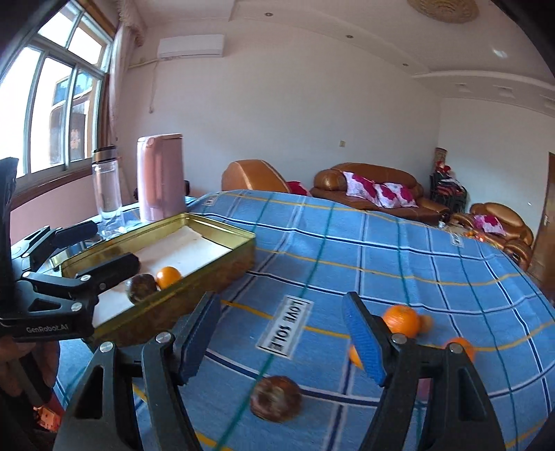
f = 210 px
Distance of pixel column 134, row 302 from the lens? 7.9 inches
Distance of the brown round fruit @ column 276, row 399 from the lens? 4.9 inches
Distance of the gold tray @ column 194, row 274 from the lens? 8.9 inches
